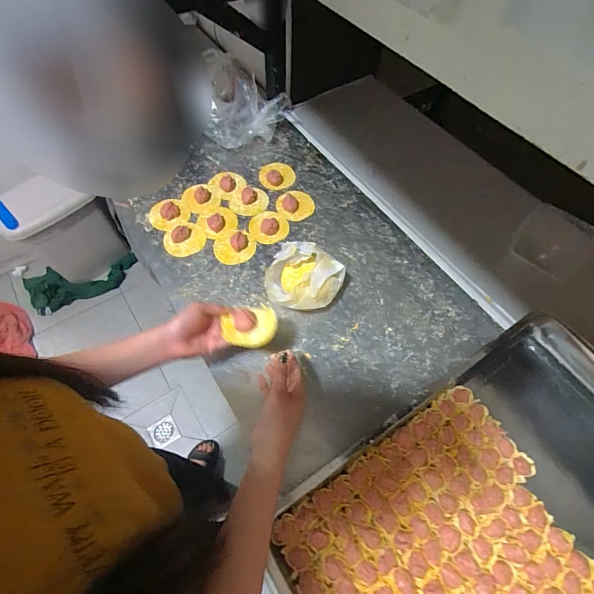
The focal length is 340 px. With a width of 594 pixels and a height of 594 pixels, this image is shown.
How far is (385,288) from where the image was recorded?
649 millimetres

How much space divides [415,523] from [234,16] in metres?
0.955

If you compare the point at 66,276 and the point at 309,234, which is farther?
the point at 66,276

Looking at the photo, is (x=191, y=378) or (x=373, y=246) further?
(x=191, y=378)

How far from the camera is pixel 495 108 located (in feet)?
1.634

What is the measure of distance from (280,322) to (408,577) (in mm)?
396

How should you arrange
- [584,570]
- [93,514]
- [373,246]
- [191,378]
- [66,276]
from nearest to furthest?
[93,514]
[584,570]
[373,246]
[191,378]
[66,276]

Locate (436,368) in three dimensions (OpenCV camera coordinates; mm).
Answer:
(237, 121, 573)

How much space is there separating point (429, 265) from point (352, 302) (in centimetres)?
18.1

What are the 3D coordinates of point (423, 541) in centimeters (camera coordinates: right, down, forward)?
(16.3, 31.5, 43.3)

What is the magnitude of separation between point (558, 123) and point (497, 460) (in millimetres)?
466

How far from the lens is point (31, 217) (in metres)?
1.273

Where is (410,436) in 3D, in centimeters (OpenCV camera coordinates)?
(16.6, 20.5, 49.2)

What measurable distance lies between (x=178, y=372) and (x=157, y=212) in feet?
2.627

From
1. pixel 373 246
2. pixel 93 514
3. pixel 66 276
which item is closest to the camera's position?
pixel 93 514

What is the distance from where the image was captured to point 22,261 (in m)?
1.492

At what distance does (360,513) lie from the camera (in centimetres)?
44.4

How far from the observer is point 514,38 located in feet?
1.510

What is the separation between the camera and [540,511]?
452 millimetres

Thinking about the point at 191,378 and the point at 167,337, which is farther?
the point at 191,378

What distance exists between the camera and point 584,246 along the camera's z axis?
2.299 ft

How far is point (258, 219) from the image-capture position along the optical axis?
0.709 m

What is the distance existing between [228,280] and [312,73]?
1.921 ft
